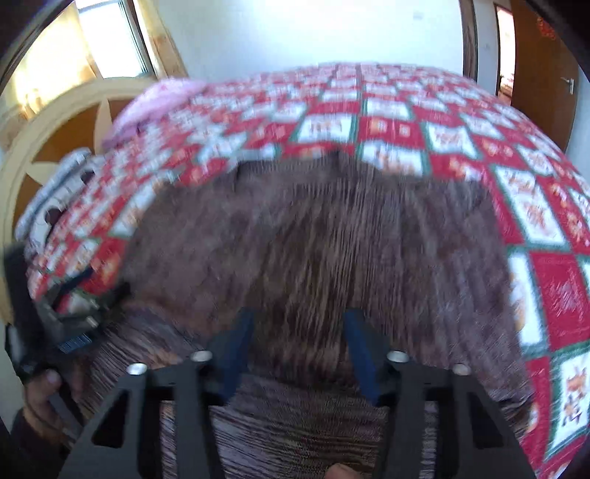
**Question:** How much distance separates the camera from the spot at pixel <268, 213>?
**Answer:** Roughly 18.4 centimetres from the viewpoint.

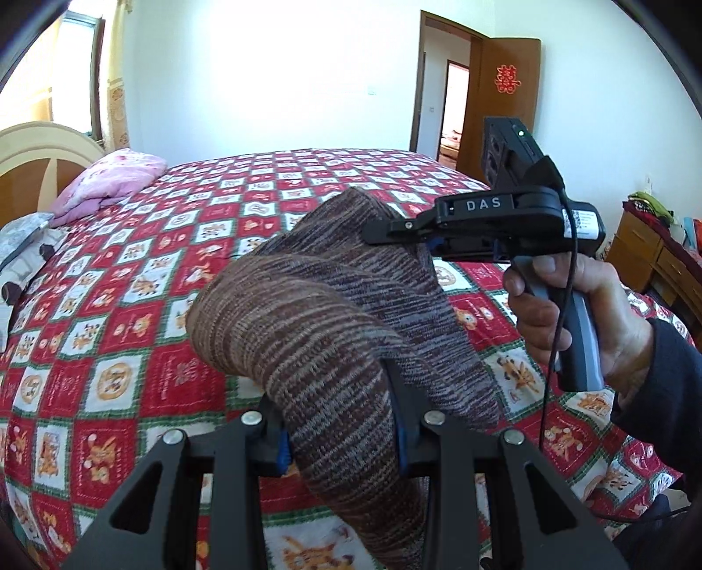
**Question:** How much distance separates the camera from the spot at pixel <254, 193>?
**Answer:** Roughly 65.9 centimetres from the viewpoint.

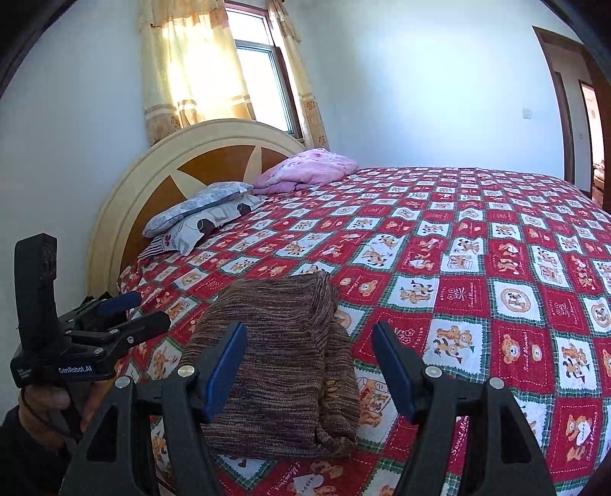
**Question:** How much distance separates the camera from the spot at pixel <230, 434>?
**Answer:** Roughly 16.0 centimetres from the viewpoint.

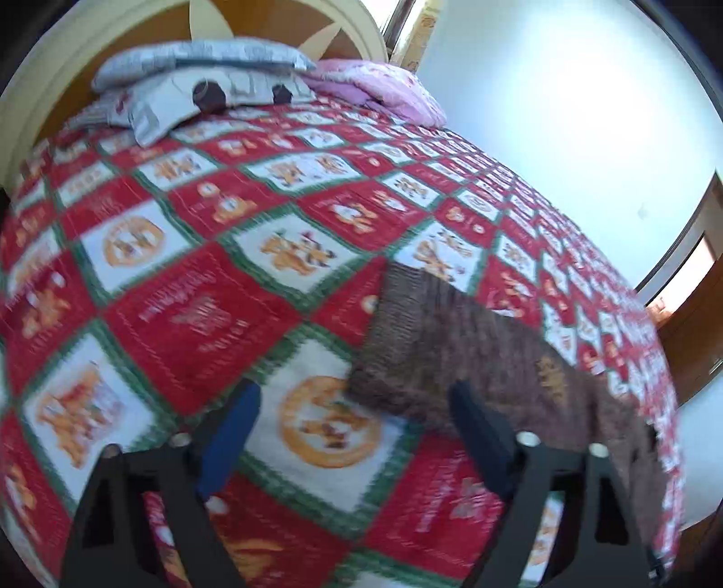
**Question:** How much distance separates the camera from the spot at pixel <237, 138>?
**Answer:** Roughly 30.3 centimetres from the viewpoint.

